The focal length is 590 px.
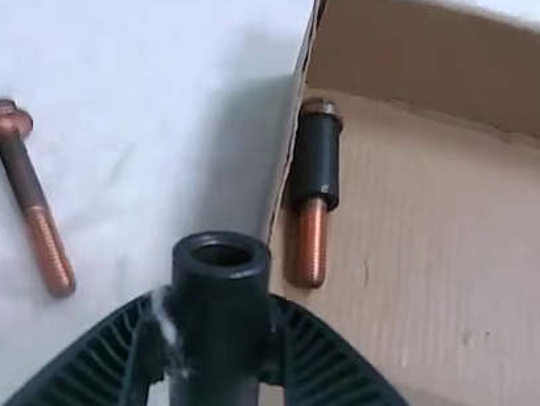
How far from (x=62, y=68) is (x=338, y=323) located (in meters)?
0.15

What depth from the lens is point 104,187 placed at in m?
0.21

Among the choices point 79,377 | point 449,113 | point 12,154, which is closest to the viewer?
point 79,377

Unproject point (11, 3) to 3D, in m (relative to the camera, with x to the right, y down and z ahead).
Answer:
(-0.112, -0.086, 0.254)

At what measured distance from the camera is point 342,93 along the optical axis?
0.868 ft

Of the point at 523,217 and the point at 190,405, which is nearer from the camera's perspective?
the point at 190,405

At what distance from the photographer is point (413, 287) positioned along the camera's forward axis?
21.7cm

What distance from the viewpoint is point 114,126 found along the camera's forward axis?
22.9 centimetres

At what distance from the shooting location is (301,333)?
0.11 m

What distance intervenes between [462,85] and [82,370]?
207mm

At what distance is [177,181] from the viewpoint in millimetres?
221

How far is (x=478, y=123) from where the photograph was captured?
0.887 feet

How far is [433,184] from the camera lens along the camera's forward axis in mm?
247

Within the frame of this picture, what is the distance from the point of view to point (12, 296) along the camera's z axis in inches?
7.23

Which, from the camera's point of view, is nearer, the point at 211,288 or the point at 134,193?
the point at 211,288

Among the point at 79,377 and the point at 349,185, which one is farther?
the point at 349,185

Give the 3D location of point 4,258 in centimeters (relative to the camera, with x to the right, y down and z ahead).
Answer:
(-8.7, 1.8, 19.0)

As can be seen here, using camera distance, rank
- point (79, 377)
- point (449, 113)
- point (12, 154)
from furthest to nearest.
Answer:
point (449, 113) → point (12, 154) → point (79, 377)

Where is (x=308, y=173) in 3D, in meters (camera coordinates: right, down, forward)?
(0.014, -0.011, 0.220)

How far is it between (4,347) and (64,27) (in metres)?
0.14

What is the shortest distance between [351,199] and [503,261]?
0.204ft

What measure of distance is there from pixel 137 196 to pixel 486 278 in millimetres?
133

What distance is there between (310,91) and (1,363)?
6.44 inches
